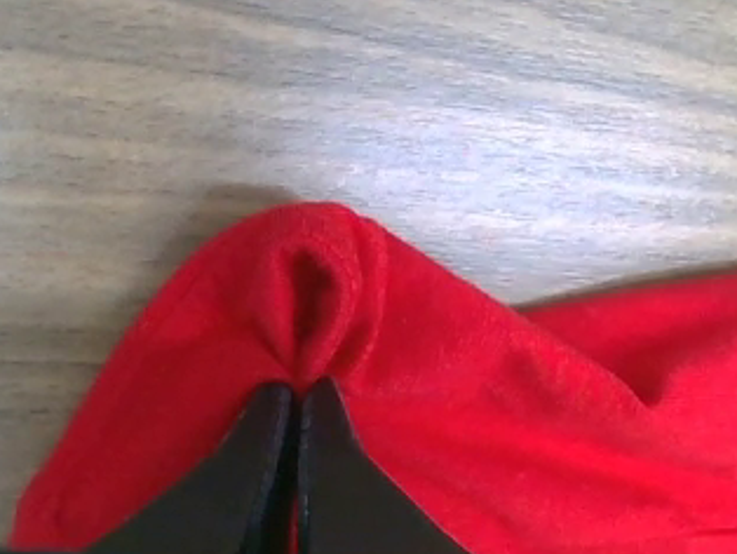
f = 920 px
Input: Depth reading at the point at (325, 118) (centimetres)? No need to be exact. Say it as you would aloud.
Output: Sixteen centimetres
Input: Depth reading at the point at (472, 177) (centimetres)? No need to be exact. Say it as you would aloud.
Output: Seventeen centimetres
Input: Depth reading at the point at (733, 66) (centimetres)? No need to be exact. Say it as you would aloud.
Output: Eighteen centimetres
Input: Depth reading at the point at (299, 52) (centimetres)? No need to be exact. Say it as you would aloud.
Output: Fifteen centimetres
